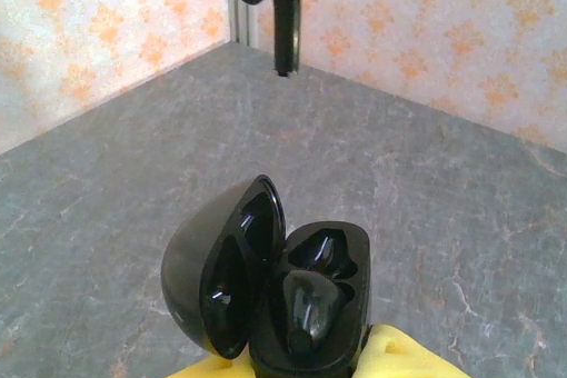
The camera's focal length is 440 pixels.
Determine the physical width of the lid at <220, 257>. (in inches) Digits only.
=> 0.9
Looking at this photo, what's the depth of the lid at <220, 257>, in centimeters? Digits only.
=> 7.7
